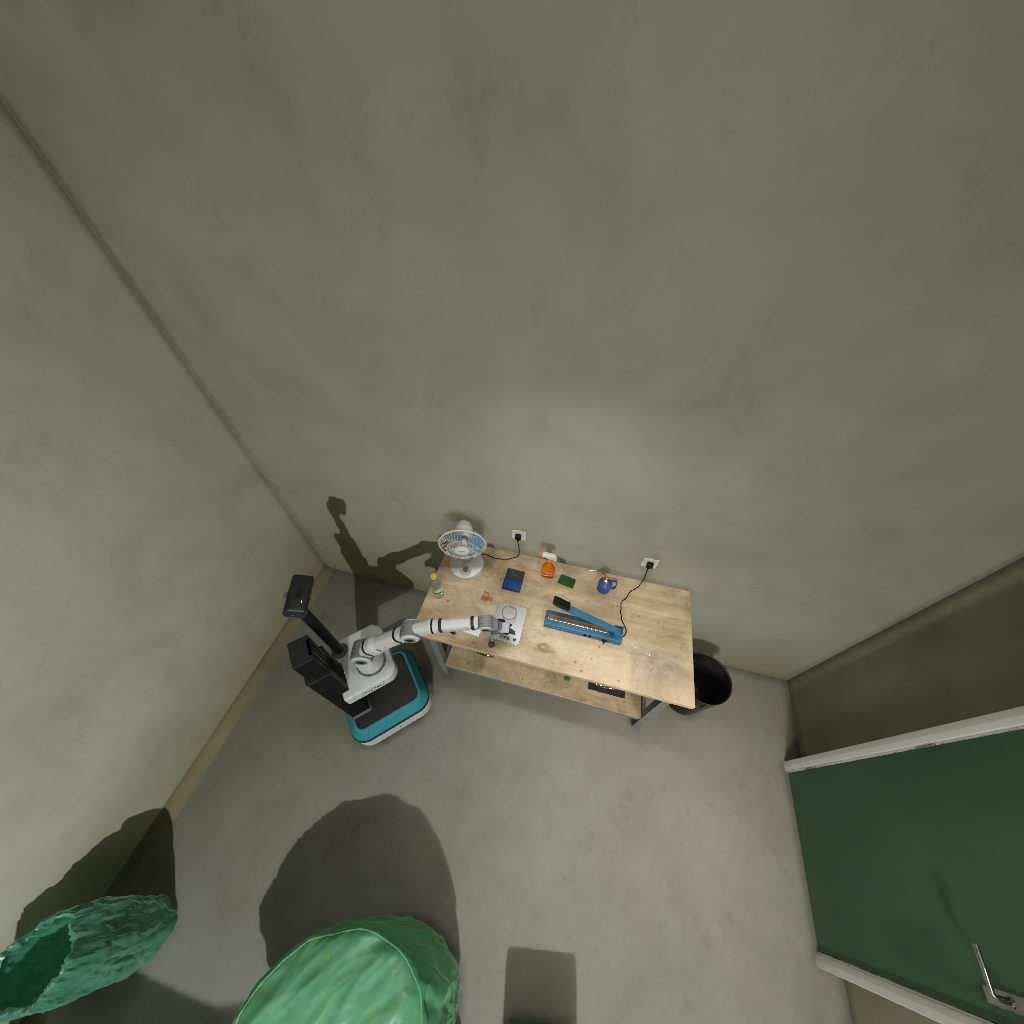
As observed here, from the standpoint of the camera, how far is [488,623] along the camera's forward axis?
176.3 cm

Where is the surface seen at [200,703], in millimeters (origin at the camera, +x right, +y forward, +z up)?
(-1934, 2365, -1189)

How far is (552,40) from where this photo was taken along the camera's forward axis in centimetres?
83.5

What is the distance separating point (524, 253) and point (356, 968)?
276.7 centimetres

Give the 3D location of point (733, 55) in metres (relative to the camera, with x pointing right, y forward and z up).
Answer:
(0.459, 0.790, 0.946)

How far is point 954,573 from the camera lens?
1662mm

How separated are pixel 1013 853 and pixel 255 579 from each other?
12.277ft

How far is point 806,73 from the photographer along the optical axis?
784 millimetres

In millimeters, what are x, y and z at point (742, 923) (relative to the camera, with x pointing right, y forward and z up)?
(1220, 2016, -2178)

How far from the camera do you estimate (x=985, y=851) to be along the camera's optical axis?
1.356m

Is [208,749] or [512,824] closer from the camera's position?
[512,824]

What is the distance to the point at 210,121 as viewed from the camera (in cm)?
110.5

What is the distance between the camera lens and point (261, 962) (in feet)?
6.295

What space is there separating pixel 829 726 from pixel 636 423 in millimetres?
2336

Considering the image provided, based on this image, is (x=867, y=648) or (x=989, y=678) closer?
(x=989, y=678)

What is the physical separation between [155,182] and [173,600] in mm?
1884

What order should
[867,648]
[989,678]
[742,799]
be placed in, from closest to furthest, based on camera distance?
[989,678], [867,648], [742,799]

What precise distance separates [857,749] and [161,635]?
3.683m

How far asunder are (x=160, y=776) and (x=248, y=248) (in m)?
2.825

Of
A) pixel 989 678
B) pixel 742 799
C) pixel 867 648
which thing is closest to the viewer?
pixel 989 678

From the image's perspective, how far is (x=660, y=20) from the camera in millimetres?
780

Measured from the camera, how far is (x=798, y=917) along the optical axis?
2.031 meters

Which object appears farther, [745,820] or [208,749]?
[208,749]
